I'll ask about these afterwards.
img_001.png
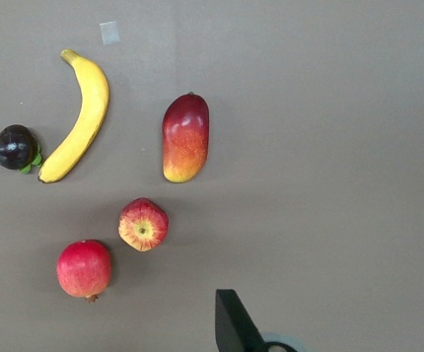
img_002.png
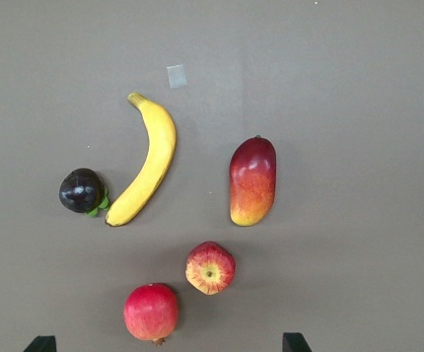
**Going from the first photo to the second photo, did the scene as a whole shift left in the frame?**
No

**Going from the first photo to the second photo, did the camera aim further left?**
Yes

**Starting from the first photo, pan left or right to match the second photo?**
Left

